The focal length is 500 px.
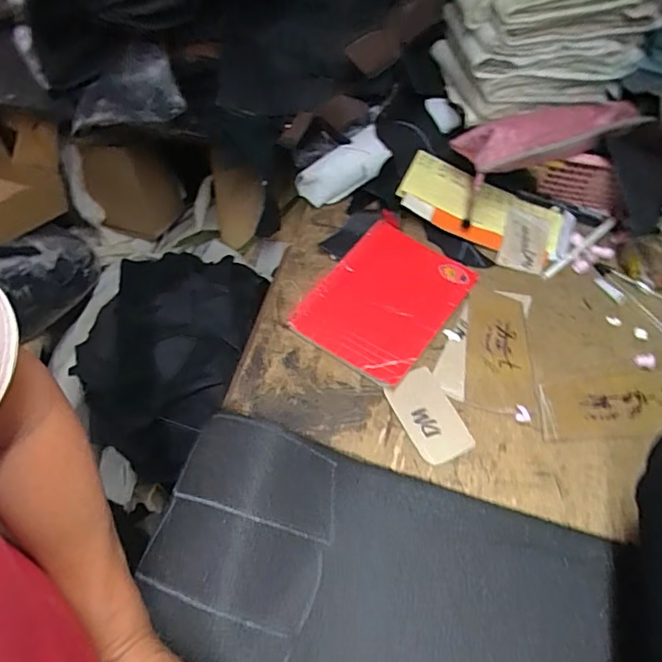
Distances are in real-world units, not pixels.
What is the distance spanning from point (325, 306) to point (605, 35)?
454mm

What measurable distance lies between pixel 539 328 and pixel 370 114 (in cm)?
39.5

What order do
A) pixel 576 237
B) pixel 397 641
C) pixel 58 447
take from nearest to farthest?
pixel 58 447 < pixel 397 641 < pixel 576 237

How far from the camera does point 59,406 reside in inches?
13.69

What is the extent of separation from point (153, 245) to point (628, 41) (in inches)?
37.83

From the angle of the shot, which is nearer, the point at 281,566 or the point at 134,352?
the point at 281,566

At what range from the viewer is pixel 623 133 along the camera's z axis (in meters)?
0.594

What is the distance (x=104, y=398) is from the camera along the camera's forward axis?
74.9 cm

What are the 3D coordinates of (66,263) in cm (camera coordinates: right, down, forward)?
(-49.8, -12.7, 94.8)

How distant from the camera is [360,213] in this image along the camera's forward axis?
67.0 cm

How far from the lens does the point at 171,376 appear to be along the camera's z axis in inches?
29.08

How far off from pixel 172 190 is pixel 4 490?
2.903 feet

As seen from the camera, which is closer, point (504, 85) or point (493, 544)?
point (493, 544)

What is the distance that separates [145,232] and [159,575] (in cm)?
89.4

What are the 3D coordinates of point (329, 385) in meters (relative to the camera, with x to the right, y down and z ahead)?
(-0.002, 0.058, 0.537)

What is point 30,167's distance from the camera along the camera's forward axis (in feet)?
3.297

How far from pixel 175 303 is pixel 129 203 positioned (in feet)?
1.493

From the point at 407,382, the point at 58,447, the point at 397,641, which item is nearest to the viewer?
the point at 58,447

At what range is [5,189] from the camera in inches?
35.67

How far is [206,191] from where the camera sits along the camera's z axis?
118.8cm

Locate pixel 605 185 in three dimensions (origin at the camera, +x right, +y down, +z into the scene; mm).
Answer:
(348, -185, 639)

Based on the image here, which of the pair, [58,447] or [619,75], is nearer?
[58,447]

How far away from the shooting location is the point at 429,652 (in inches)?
15.71
